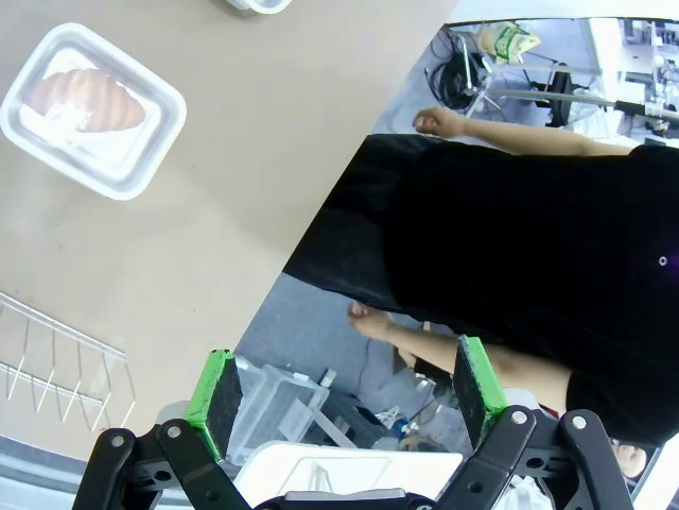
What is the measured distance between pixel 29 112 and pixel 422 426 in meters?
3.263

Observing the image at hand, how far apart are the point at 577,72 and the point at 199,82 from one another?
8.559 feet

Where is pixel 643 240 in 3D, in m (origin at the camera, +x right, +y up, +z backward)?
(0.344, 0.025, -0.341)

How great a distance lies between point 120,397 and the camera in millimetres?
470

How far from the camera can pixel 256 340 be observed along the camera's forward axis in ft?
5.657

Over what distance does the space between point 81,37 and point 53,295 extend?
0.299 meters

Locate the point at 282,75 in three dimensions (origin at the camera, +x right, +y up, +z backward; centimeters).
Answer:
(-7.9, 26.0, -49.1)

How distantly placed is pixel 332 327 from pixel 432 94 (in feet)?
4.563

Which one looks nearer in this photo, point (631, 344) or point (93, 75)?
point (93, 75)

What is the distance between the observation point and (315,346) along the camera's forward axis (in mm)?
1964

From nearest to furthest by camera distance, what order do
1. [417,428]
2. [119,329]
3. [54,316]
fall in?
[54,316] → [119,329] → [417,428]

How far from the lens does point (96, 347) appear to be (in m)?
0.431

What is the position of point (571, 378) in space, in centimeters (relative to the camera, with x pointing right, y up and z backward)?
(28.3, -14.1, -39.9)

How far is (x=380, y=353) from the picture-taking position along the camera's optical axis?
2338mm

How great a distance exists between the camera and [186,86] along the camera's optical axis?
16.31 inches

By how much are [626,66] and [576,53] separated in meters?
0.474

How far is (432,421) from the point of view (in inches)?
119.90

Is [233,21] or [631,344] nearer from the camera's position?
[631,344]

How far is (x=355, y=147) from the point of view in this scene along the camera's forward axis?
61.1 centimetres

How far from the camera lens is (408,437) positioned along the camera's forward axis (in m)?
2.850

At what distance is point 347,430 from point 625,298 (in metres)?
1.903

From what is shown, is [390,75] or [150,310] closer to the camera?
[150,310]

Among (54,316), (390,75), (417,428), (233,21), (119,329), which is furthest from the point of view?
(417,428)
